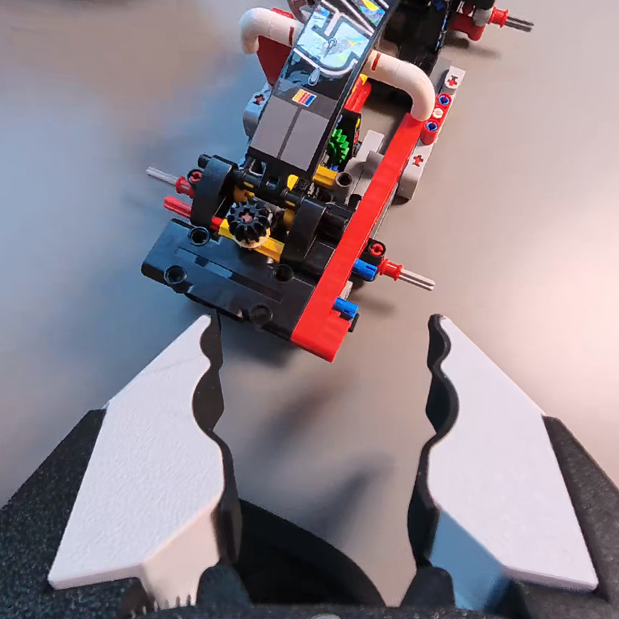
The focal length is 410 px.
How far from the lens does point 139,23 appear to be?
0.245 metres

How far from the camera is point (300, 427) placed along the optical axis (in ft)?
0.561

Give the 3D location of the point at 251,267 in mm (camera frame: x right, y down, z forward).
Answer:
(-20, -13, 146)

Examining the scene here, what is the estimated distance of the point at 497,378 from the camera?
0.319 feet

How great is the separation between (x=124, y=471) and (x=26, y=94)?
23.4 centimetres

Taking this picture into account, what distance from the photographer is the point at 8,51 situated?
0.239 m

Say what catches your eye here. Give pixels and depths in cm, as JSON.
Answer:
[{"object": "shiny black roof panel", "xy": [338, 38], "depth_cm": 14.9}]

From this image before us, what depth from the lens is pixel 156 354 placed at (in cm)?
18.3

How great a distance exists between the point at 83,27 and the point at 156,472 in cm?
26.3

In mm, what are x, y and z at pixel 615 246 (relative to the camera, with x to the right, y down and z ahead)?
(149, -30, 197)

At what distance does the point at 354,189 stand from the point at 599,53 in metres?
0.179

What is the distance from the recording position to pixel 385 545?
0.505ft

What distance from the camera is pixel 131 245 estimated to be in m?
0.201

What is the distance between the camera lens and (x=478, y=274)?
0.193m

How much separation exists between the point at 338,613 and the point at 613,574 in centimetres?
4.1
